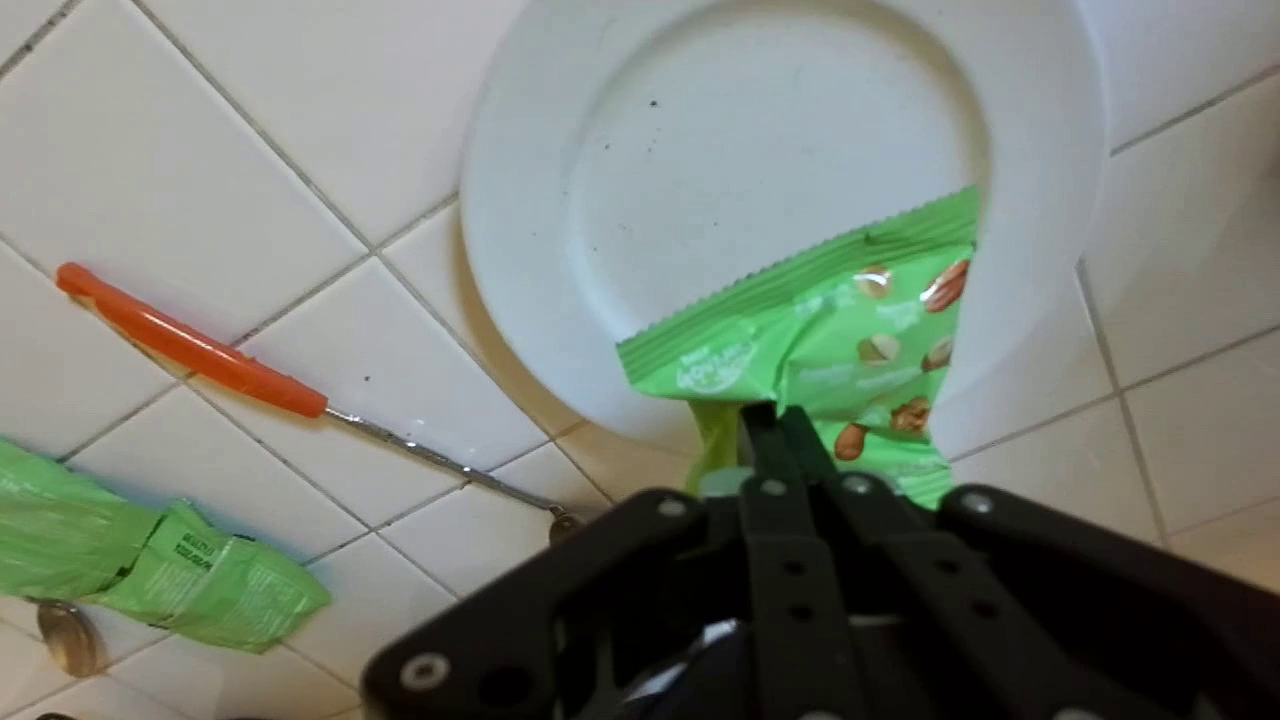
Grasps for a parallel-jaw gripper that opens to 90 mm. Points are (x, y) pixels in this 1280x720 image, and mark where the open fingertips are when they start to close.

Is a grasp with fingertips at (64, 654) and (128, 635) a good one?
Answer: Yes

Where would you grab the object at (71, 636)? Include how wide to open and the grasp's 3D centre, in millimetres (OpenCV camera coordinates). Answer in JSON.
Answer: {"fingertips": [[19, 634], [128, 631]], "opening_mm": 61, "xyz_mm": [-316, 149, 406]}

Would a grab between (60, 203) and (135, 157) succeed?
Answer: No

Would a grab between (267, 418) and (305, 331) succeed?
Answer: Yes

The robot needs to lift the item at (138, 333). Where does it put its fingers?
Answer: [[234, 412], [290, 318]]

